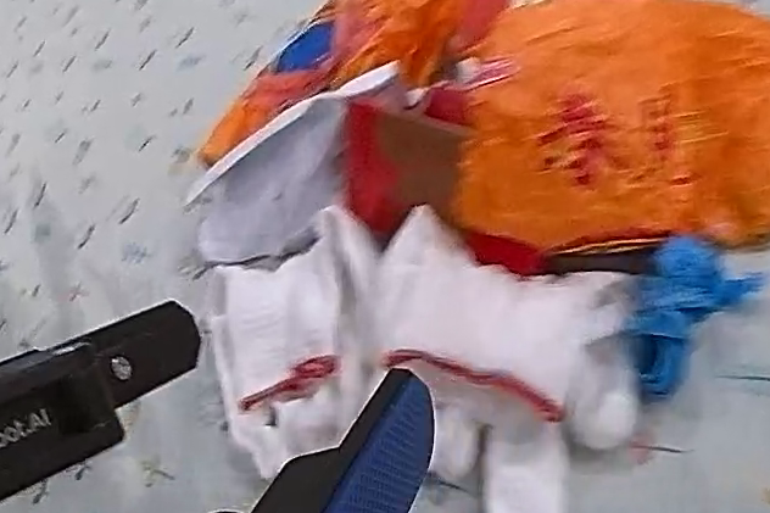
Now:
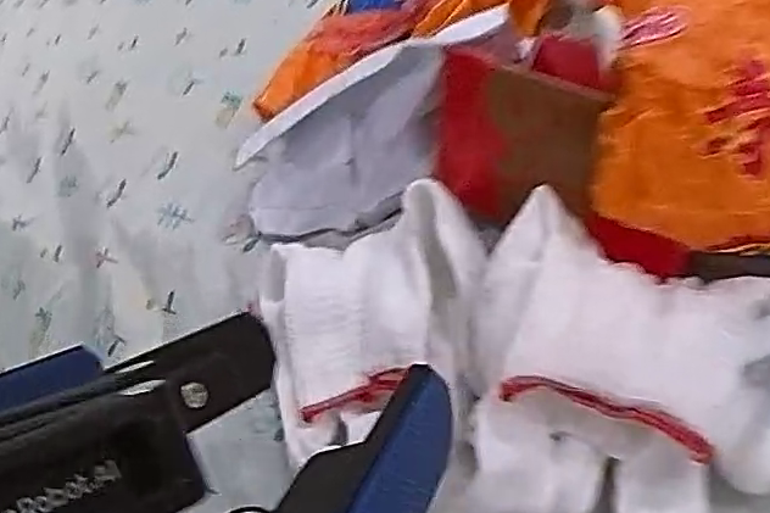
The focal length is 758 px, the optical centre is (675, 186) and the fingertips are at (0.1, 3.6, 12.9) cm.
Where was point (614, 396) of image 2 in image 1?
[476, 366]
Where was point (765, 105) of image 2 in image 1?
[589, 128]
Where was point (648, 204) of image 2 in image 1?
[500, 214]
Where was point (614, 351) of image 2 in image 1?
[477, 332]
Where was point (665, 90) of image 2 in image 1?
[504, 122]
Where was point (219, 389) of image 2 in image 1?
[144, 364]
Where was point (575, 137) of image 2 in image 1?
[446, 164]
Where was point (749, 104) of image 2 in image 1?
[576, 128]
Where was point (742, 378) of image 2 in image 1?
[586, 353]
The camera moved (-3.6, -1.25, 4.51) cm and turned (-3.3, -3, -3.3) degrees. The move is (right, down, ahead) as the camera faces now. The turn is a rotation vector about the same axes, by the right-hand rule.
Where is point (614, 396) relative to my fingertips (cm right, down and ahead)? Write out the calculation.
Match in image 1: (476, 366)
Lens distortion: too large to triangulate
Depth by eye ~ 17.3 cm
Right of the camera = (x - centre x) * depth / focal length = (614 - 675) * 17.3 / 758 = -1.4 cm
Down from the camera = (y - centre y) * depth / focal length = (396 - 186) * 17.3 / 758 = 4.8 cm
Offset = (right, down, depth) - fingertips = (-1.4, 4.8, 17.3) - (0.1, 3.6, 12.9) = (-1.5, 1.2, 4.4) cm
Between the fingers? no
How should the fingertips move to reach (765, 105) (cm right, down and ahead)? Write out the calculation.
Match in image 1: (589, 128)
Lens distortion: small
Without the rotation = (589, 128) rotated by (3.3, 3, 3.3) degrees = (633, 80)
Parallax in x = 633 - 765 = -132 px
Pixels from centre = 633 - 675 = -42 px
Depth = (focal length * move right - pixels from centre * move ahead) / parallax = (758 * (-3.6) - (-42) * 4.51) / (-132) = (-2728.8 - (-189.42)) / (-132) = -2539.38 / (-132) = 19.2 cm
Right of the camera = (x - centre x) * depth / focal length = (765 - 675) * 19.2 / 758 = 2.3 cm
Down from the camera = (y - centre y) * depth / focal length = (105 - 186) * 19.2 / 758 = -2.1 cm
Offset = (right, down, depth) - fingertips = (2.3, -2.1, 19.2) - (0.1, 3.6, 12.9) = (2.2, -5.7, 6.3) cm
Between the fingers? no
